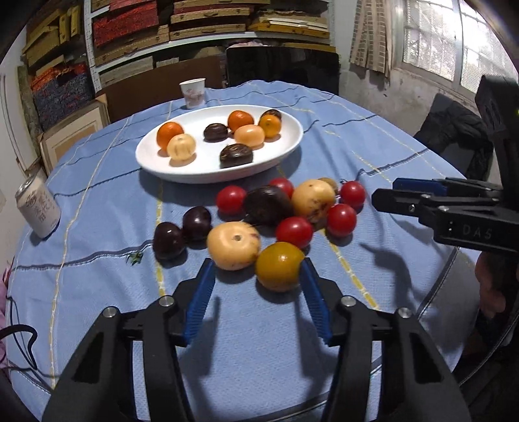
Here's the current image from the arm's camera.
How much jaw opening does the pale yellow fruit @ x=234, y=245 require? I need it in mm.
Approximately 40 mm.

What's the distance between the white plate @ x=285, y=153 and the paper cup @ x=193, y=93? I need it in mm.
That's roughly 411 mm.

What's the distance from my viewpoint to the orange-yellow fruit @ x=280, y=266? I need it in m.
Roughly 0.126 m.

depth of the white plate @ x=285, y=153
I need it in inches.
8.6 in from the camera.

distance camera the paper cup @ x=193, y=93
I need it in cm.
The paper cup @ x=193, y=93 sits about 45.7 cm away.

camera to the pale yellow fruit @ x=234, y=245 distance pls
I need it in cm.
That's 14.2 cm.

